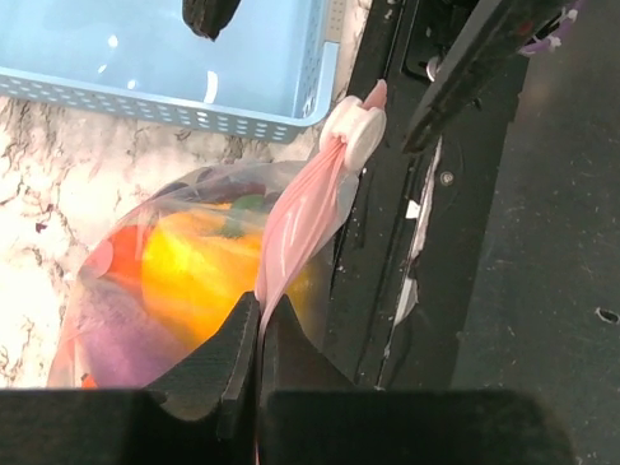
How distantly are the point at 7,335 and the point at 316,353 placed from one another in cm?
37.4

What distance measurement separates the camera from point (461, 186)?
0.455m

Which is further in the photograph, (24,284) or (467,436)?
(24,284)

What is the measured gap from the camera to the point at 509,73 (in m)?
0.473

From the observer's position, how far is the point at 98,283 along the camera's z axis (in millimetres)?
219

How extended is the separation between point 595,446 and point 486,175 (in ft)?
0.865

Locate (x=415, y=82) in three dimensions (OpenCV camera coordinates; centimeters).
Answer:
(9.6, -13.6, 45.8)

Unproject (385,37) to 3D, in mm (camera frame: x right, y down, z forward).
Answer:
(68, -177, 458)

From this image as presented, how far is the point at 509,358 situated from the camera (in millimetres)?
448

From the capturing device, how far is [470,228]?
0.453 meters

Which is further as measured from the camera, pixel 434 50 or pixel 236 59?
pixel 434 50

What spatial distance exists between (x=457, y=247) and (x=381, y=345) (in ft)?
0.364

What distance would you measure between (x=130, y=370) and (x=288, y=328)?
94 millimetres

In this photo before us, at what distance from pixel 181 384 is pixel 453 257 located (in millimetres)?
396

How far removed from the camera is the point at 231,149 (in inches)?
16.65

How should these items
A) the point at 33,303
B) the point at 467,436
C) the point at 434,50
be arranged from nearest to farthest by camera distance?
the point at 467,436 < the point at 33,303 < the point at 434,50

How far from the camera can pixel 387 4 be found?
1.514 ft

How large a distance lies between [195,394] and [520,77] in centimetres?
48.4

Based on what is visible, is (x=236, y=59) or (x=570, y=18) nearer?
(x=236, y=59)

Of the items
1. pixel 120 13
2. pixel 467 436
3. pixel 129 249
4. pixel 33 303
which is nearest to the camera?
pixel 467 436

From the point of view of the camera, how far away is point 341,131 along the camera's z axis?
11.6 cm

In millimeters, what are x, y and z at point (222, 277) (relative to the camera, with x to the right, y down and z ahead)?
(-34, 17, 193)

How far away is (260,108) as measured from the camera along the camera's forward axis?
1.400 feet
